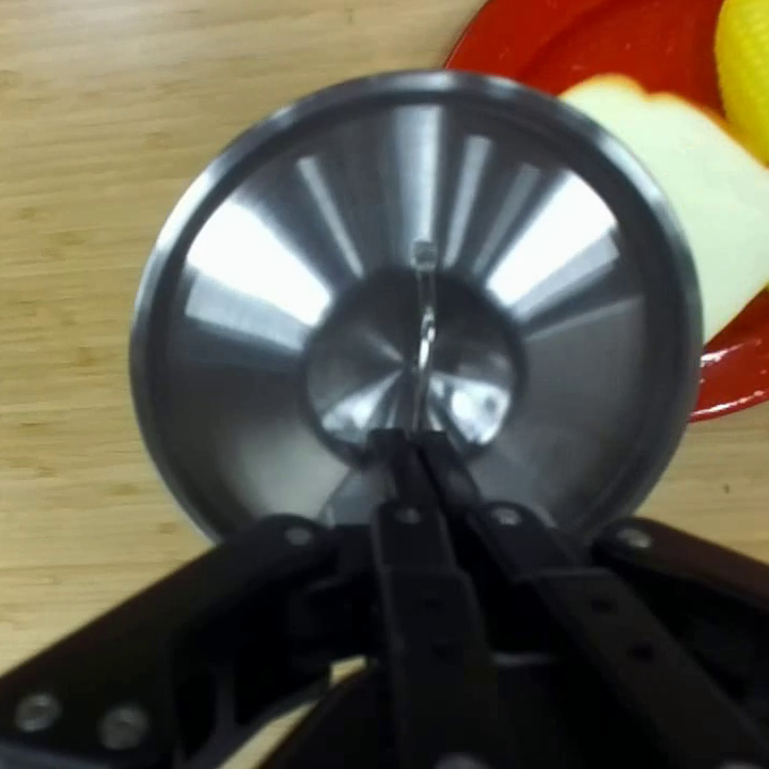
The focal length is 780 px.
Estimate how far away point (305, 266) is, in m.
0.18
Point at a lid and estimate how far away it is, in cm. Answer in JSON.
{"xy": [420, 270], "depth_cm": 18.0}
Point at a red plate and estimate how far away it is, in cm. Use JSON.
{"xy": [534, 41], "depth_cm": 36.7}
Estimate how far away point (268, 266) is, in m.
0.18
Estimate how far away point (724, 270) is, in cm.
35.7
